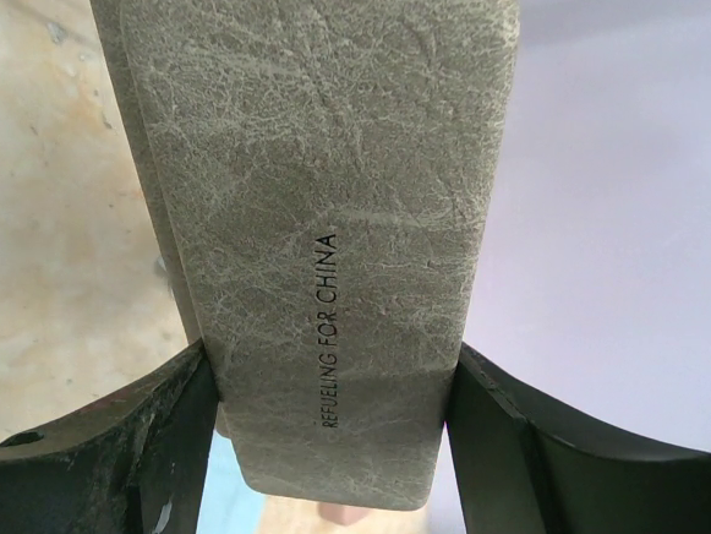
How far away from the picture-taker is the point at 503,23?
7.3cm

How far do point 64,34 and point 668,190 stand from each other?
0.62m

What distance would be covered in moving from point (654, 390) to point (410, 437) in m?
0.60

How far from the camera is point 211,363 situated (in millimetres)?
126

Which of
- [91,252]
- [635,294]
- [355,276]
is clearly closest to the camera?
[355,276]

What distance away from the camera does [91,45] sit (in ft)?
0.77

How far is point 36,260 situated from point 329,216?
0.605 ft

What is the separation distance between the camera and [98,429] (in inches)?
3.05

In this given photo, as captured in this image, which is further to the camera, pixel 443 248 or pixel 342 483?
pixel 342 483

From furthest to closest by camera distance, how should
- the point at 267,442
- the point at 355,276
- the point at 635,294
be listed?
the point at 635,294
the point at 267,442
the point at 355,276

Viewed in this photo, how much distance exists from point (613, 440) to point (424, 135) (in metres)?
0.06

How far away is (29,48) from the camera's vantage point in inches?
8.23

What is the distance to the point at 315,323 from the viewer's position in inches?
4.34

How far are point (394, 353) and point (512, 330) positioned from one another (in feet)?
1.97

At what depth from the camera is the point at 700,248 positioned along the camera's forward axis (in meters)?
0.57

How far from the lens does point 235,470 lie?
1.109 feet

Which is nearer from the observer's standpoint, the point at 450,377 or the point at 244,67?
the point at 244,67

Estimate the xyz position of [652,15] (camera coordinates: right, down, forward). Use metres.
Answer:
(0.351, -0.296, 0.573)

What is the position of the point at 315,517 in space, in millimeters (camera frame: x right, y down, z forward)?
(-38, 236, 442)

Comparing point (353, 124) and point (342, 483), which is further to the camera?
point (342, 483)

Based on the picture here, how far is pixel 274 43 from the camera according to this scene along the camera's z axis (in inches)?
3.01

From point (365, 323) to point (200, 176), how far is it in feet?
0.15

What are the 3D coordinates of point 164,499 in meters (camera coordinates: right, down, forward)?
(-0.038, 0.046, 0.093)
